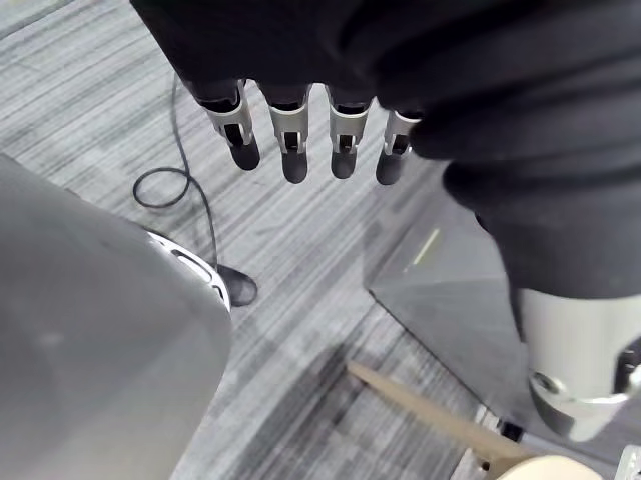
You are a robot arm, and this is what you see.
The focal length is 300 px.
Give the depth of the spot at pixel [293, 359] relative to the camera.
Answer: 604 millimeters
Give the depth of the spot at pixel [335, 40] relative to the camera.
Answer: 61 millimeters
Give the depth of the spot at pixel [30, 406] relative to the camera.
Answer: 68 millimeters
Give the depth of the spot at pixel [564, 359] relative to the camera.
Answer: 70 millimeters
